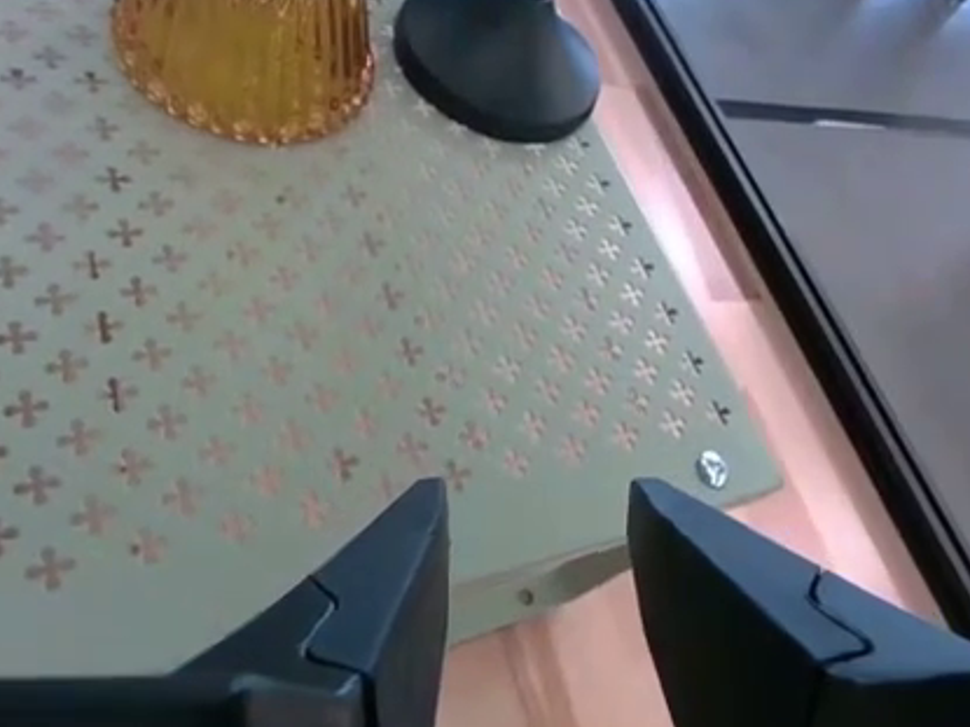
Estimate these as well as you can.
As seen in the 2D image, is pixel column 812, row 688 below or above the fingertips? Pixel column 812, row 688 appears below the fingertips in the 2D image.
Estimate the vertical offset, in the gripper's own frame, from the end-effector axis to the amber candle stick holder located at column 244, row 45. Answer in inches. It's 2.8 in up.
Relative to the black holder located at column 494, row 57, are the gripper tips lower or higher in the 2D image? In the 2D image, the gripper tips appear lower than the black holder located at column 494, row 57.
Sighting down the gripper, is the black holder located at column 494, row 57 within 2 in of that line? Nope
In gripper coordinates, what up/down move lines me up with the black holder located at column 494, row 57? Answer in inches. Move the gripper 2.7 in up.
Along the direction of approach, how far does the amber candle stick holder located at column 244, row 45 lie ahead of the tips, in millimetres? 106 mm from the fingertips.
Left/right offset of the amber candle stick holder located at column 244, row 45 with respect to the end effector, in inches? Roughly 2.7 in left.
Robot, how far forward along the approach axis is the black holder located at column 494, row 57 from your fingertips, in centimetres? Around 14.9 cm forward.
